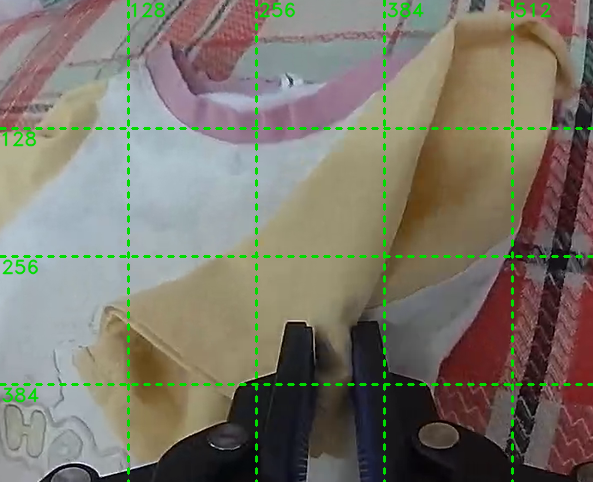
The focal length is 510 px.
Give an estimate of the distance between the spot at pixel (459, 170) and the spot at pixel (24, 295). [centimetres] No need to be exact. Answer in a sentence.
From the spot at pixel (459, 170) to the spot at pixel (24, 295) it is 20cm.
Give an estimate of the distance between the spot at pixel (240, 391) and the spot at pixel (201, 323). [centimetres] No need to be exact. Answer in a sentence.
The real-world distance between the spot at pixel (240, 391) and the spot at pixel (201, 323) is approximately 5cm.
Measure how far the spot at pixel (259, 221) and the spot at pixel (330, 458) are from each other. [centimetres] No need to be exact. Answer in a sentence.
The estimated distance from the spot at pixel (330, 458) to the spot at pixel (259, 221) is 9cm.
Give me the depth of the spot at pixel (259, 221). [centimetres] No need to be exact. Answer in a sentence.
In camera coordinates, the spot at pixel (259, 221) has a depth of 18cm.
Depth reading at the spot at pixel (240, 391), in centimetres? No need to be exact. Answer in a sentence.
The image puts the spot at pixel (240, 391) at a depth of 10cm.
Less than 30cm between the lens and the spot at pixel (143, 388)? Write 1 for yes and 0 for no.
1
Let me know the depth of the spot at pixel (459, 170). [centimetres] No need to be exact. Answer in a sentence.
The distance between the lens and the spot at pixel (459, 170) is 14cm.
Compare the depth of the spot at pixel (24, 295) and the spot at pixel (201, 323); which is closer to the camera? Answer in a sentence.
In this photo, of the spot at pixel (24, 295) and the spot at pixel (201, 323), the one closer to the camera is the spot at pixel (201, 323).
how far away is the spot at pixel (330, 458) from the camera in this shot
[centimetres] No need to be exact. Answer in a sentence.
The camera sees the spot at pixel (330, 458) at a depth of 13cm.
